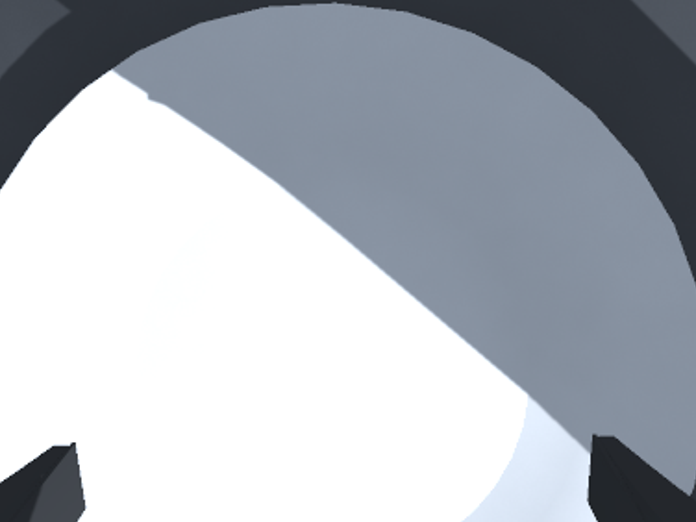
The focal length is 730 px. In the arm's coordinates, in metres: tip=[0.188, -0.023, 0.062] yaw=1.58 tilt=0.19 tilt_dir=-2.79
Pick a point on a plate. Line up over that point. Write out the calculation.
Plate: pixel (332, 354)
Going straight down, the gripper lands at: (365, 377)
Offset right in the picture ≈ -0.011 m
Offset up in the picture ≈ 0.007 m
Picture right, in the arm's axes = (cos(yaw), sin(yaw)) = (cos(1.58), sin(1.58)) = (-0.009, 1.000)
Picture up, in the arm's axes = (-sin(yaw), cos(yaw)) = (-1.000, -0.009)
Move = offset right * picture right + offset up * picture up = -0.011 * (-0.009, 1.000) + 0.007 * (-1.000, -0.009) = (-0.007, -0.011) m
Goal = tip + move = (0.188, -0.023) + (-0.007, -0.011) = (0.181, -0.034) m
Length of the move = sqrt((-0.007)^2 + (-0.011)^2) = 0.013 m
Lined up before moving (within 0.02 m)? 0.013 < 0.02, so yes
